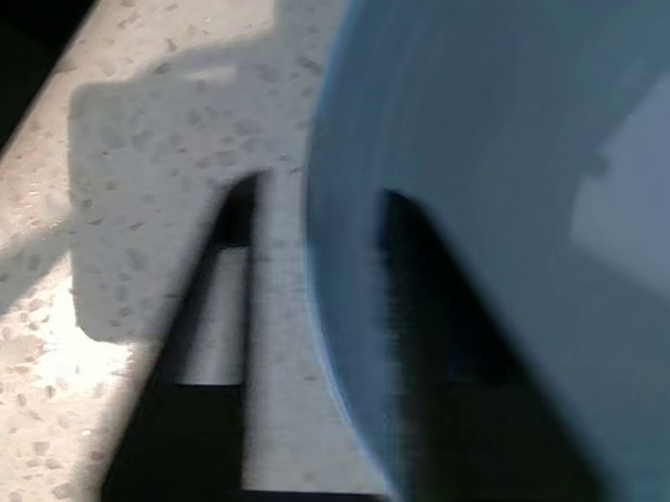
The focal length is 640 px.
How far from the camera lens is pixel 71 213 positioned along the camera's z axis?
0.123m

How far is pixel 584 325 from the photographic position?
0.574 ft

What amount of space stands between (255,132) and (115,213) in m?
0.033

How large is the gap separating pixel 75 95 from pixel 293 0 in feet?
0.152

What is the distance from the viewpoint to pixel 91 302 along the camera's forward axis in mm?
128

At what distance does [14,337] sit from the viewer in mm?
126

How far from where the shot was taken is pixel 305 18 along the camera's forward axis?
125 millimetres

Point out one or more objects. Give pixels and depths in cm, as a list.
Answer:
- wide shallow grey-blue plate (612, 157): 17.5 cm

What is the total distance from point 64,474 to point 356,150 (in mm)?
95

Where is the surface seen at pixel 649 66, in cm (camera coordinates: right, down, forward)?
(7.9, -4.7, 17.0)

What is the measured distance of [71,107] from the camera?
118mm

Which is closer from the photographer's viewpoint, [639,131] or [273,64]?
[273,64]

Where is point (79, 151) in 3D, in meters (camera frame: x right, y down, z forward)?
(-0.050, -0.019, 0.120)

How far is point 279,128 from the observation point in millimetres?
129

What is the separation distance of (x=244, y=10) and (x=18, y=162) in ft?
0.174

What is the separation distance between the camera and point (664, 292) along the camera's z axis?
0.182 m

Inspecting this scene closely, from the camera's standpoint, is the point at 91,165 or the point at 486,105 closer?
the point at 91,165
